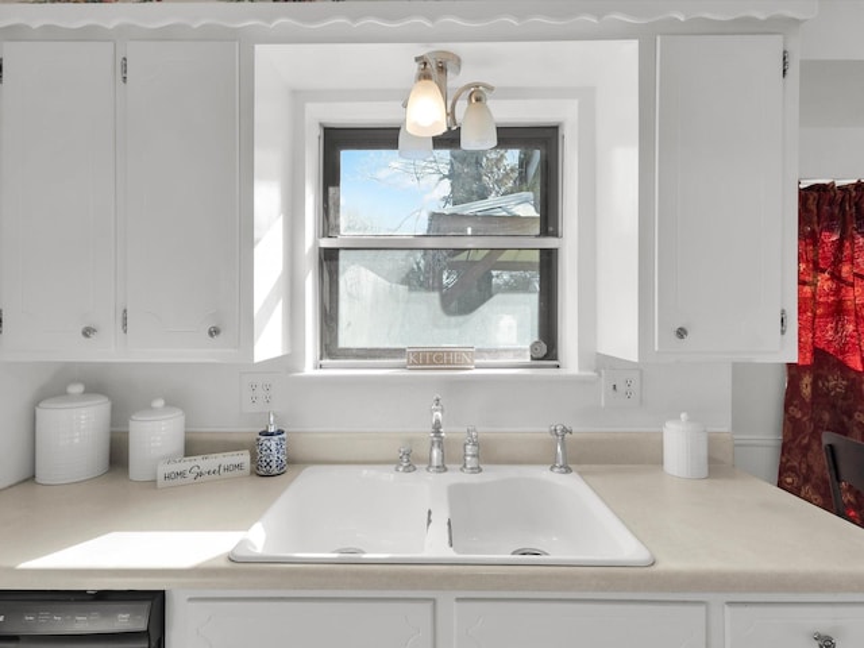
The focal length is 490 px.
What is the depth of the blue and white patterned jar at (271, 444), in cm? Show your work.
Endpoints: (271, 411), (271, 476)
Actual span ≈ 19.4 cm
Span in the image = 476 - 411 = 65 px
Distance = focal length × actual span / span in the image = 490 × 19.4 / 65 = 146.2 cm
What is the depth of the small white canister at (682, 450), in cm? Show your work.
Endpoints: (685, 412), (685, 478)
Actual span ≈ 19.3 cm
Span in the image = 478 - 412 = 66 px
Distance = focal length × actual span / span in the image = 490 × 19.3 / 66 = 143.3 cm
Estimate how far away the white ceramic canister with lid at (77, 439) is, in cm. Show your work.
Endpoints: (72, 383), (72, 483)
Actual span ≈ 28.7 cm
Span in the image = 483 - 383 = 100 px
Distance = focal length × actual span / span in the image = 490 × 28.7 / 100 = 140.6 cm
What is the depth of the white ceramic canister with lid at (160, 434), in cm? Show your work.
Endpoints: (155, 399), (155, 480)
Actual span ≈ 23.6 cm
Span in the image = 480 - 399 = 81 px
Distance = focal length × actual span / span in the image = 490 × 23.6 / 81 = 142.8 cm
